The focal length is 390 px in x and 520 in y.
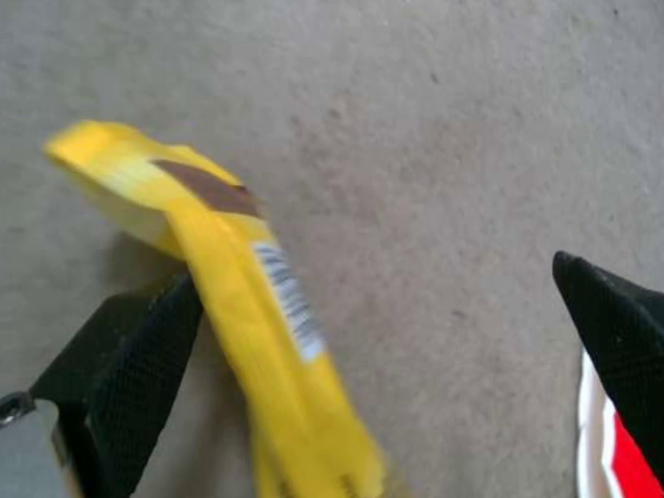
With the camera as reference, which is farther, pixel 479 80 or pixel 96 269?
pixel 479 80

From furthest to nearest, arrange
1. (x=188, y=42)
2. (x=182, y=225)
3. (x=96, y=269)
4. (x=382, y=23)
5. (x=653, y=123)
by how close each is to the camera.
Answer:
(x=653, y=123) → (x=382, y=23) → (x=188, y=42) → (x=96, y=269) → (x=182, y=225)

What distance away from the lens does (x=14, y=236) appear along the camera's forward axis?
5.29 inches

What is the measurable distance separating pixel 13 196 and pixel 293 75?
4.78 inches

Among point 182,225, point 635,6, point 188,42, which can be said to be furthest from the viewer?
point 635,6

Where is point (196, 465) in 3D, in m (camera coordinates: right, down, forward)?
(-0.045, 0.054, 0.131)

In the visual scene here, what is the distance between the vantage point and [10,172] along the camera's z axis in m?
0.141

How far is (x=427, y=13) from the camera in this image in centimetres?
26.0

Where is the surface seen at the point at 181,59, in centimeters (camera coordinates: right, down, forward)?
(-6.8, -6.4, 18.1)

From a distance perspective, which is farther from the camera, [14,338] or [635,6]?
[635,6]

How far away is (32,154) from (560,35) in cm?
34.8

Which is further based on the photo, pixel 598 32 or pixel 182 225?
pixel 598 32

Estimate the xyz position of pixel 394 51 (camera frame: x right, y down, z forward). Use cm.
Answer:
(3.7, -8.9, 23.5)

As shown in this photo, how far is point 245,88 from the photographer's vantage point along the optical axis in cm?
18.8

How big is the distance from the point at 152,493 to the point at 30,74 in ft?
0.413

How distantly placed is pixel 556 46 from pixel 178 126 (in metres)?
0.284

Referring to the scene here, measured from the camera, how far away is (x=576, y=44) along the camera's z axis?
0.309 m

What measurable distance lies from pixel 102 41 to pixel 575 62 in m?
0.319

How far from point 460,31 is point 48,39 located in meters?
0.231

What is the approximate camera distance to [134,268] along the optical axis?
142mm

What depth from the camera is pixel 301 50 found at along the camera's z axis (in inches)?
8.27

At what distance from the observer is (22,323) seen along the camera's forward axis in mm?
127

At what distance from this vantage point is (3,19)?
6.26 inches
